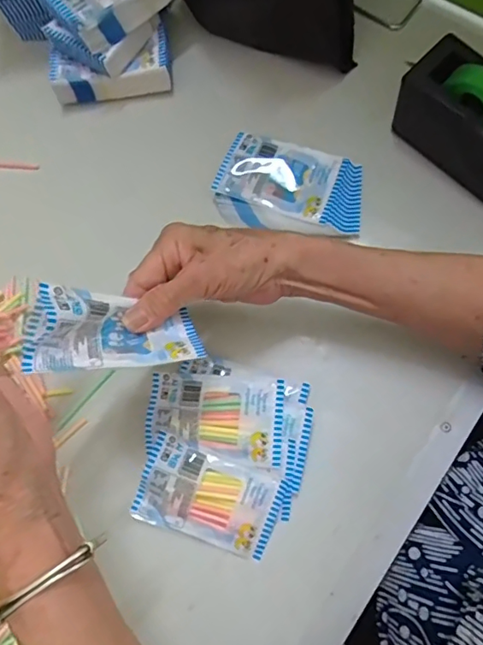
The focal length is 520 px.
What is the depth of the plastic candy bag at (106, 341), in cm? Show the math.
Edge pixels: (21, 347), (204, 347)
True size ~ 11.4 cm
Apparent size = 204 - 21 = 183 px
Distance = focal length * true size / apparent size = 520 * 11.4 / 183 = 32.4 cm
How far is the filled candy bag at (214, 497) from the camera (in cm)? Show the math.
Edge pixels: (141, 474), (277, 522)
True size ~ 10.7 cm
Apparent size = sqrt((277 - 141)**2 + (522 - 474)**2) = 144 px
Distance = focal length * true size / apparent size = 520 * 10.7 / 144 = 38.6 cm
